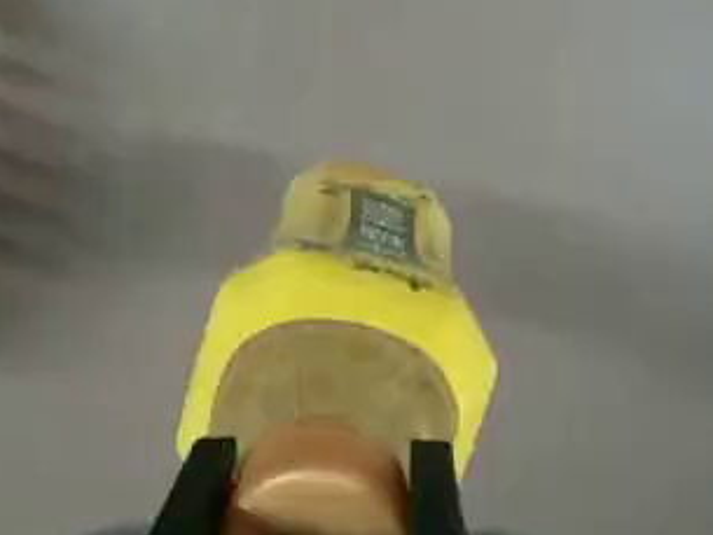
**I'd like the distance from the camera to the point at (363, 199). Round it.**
Depth: 27 centimetres.

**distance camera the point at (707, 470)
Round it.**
The camera is 51 centimetres from the point at (707, 470).

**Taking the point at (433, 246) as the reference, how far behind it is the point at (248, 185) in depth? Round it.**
Just about 22 centimetres.

